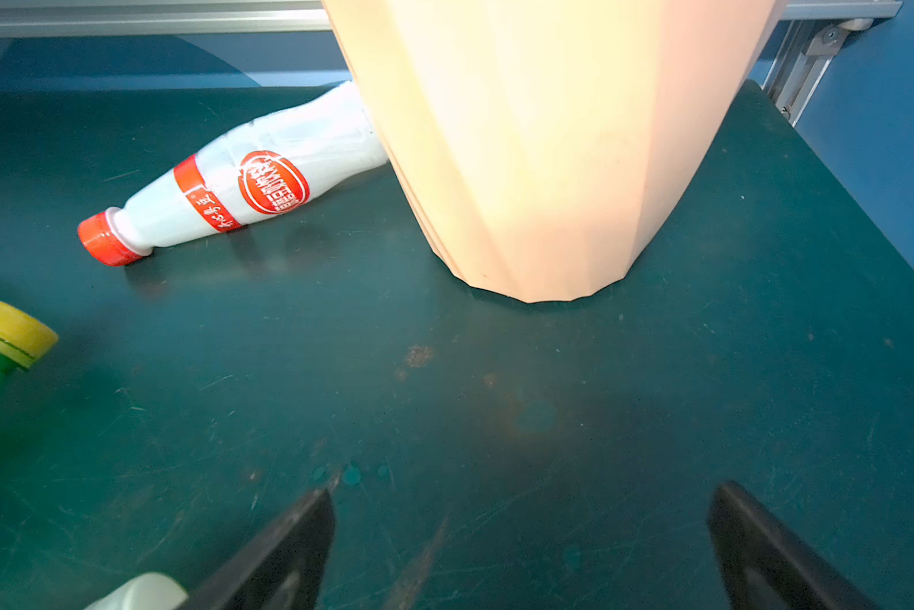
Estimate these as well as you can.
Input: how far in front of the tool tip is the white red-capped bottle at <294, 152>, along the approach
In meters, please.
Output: Around 0.194 m forward.
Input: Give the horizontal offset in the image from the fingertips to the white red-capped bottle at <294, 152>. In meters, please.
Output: 0.133 m to the left, more or less.
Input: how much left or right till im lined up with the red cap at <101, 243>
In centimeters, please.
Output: 24.4 cm to the left to line up with the red cap at <101, 243>.
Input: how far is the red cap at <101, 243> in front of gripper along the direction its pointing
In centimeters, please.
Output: That'd be 15.9 cm.
